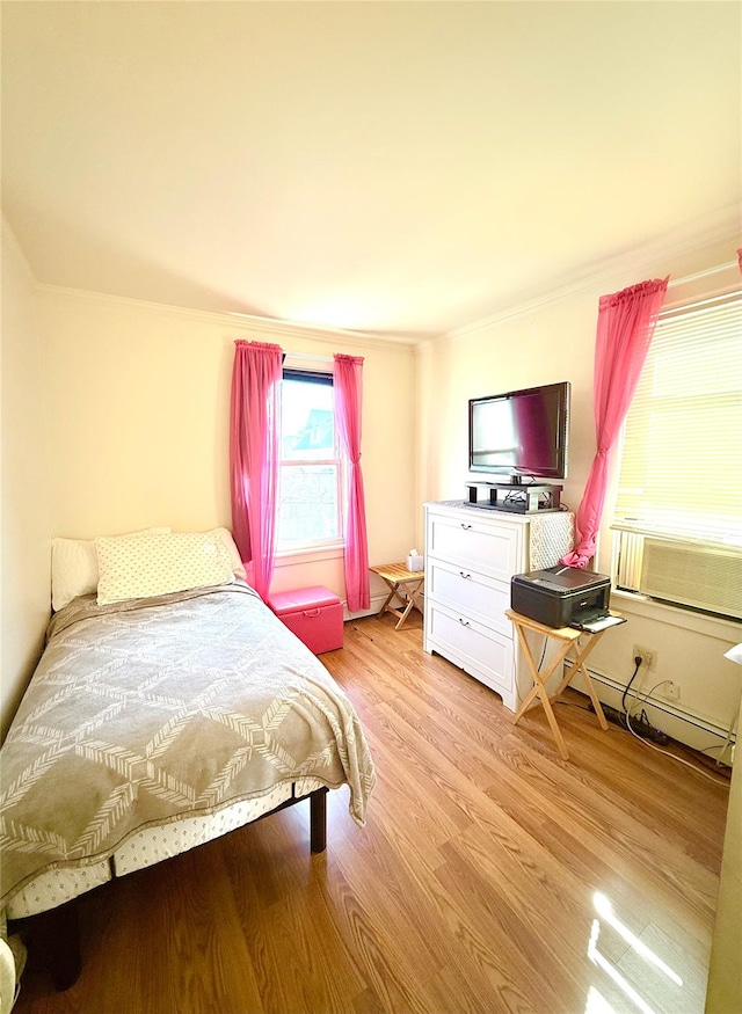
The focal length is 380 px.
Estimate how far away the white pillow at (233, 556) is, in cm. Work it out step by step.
Opposite edges: (214, 529), (246, 579)
Real size ~ 42.6 cm
Size in pixels = sqrt((246 - 214)**2 + (579 - 529)**2) = 59 px
Distance = focal length * real size / size in pixels = 380 * 42.6 / 59 = 274.4 cm
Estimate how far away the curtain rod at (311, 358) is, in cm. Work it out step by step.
Opposite edges: (283, 359), (332, 361)
Real size ~ 38.7 cm
Size in pixels = sqrt((332 - 283)**2 + (361 - 359)**2) = 49 px
Distance = focal length * real size / size in pixels = 380 * 38.7 / 49 = 300.1 cm
